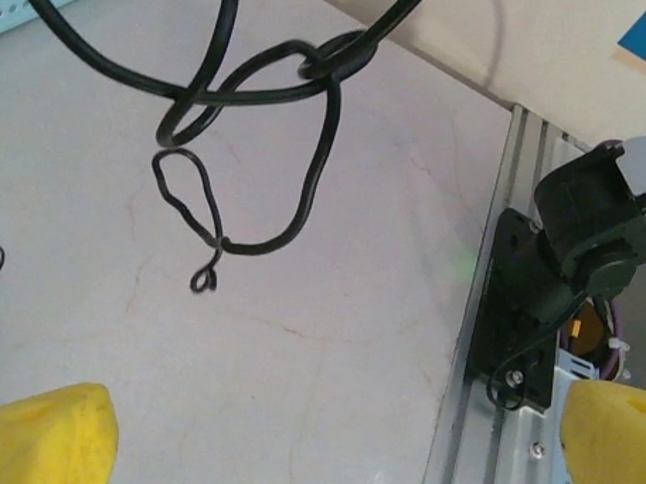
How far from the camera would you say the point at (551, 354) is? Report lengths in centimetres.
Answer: Its depth is about 45.7 centimetres.
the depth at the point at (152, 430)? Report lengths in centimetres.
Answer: I'd say 31.9 centimetres.
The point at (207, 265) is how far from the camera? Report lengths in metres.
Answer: It's roughly 0.393 metres from the lens.
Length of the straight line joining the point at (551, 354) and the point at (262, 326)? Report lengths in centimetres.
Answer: Straight line: 24.2 centimetres.
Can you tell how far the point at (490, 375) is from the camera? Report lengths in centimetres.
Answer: Close to 41.8 centimetres.
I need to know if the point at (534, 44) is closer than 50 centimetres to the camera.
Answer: Nope
